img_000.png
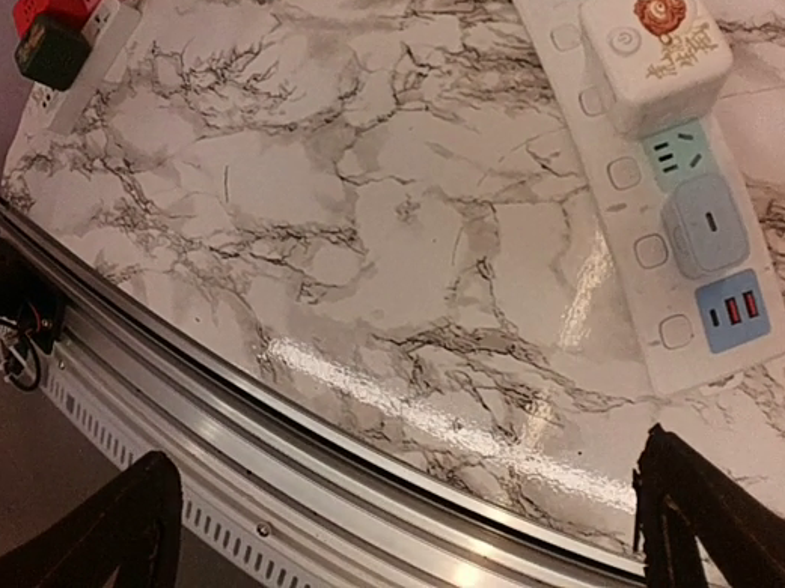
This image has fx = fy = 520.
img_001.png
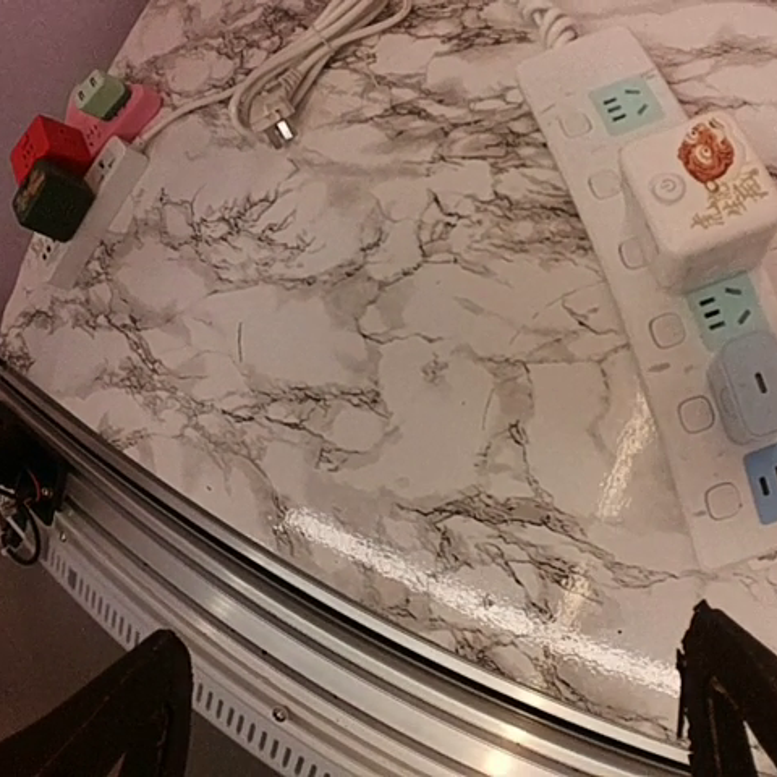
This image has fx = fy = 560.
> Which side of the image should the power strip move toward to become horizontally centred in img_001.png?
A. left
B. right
A
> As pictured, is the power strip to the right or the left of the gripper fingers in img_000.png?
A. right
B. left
A
